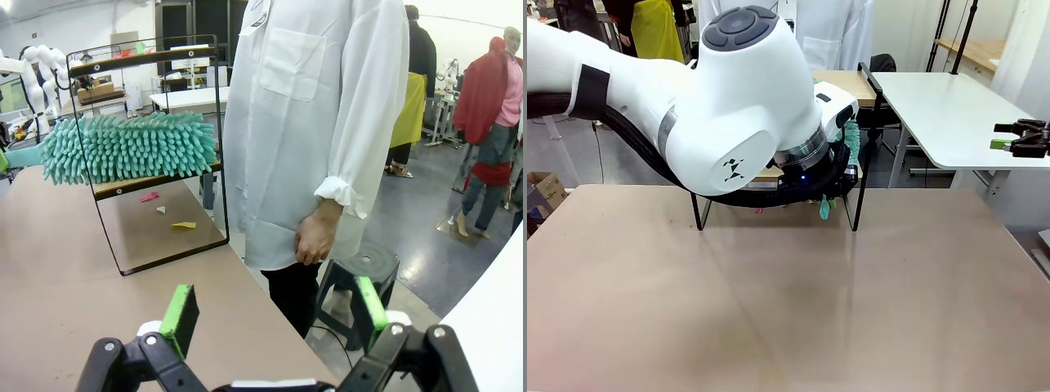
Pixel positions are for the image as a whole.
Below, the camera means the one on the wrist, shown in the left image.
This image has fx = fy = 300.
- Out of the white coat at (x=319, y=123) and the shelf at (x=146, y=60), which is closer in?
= shelf
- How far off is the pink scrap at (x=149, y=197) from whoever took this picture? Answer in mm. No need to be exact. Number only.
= 702
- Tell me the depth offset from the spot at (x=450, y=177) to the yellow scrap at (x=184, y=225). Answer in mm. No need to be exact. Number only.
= -2173
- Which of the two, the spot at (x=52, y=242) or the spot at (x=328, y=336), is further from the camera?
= spot at (x=328, y=336)
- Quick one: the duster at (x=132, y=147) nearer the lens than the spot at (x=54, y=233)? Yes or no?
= yes
